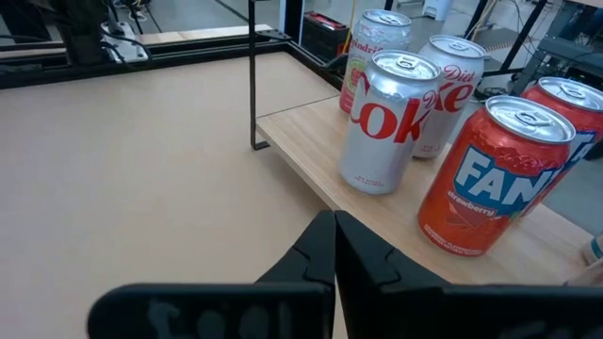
- Camera-to-pixel (384, 250) range?
- 7.4 cm
- How far away from the viewer does pixel (287, 135) sit?
- 36.1 cm
- What's the depth of pixel (479, 75) in this frame?
- 28.7 cm
